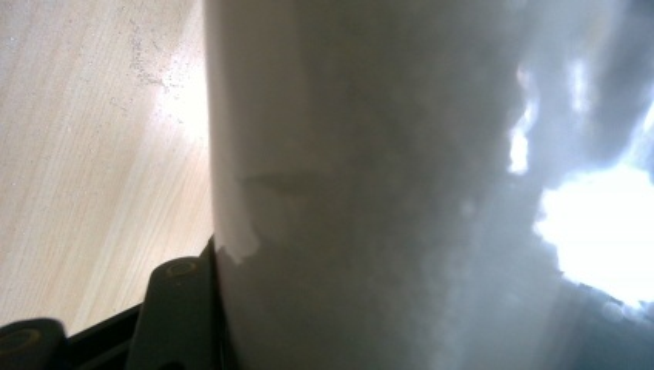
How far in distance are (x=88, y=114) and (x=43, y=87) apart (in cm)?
2.5

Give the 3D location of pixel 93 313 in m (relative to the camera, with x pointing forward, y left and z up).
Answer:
(0.211, 0.148, -0.082)

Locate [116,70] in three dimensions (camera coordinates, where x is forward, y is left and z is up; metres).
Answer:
(0.163, 0.103, 0.056)

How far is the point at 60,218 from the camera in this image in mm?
162

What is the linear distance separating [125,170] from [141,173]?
0.014 m

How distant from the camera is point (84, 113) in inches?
6.06

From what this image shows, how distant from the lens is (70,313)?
0.191 m

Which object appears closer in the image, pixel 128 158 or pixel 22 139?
pixel 22 139

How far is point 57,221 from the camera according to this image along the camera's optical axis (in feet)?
0.529

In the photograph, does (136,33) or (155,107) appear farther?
(155,107)

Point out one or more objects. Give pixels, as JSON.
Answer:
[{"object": "bag", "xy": [386, 191]}]

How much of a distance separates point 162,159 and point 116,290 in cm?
9.4

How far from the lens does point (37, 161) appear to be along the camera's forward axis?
14.1 centimetres

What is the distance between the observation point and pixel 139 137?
19.6cm

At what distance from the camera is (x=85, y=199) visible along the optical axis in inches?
6.81

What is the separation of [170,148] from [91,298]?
0.343 ft

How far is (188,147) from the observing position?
0.821ft

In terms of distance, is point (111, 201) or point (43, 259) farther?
point (111, 201)
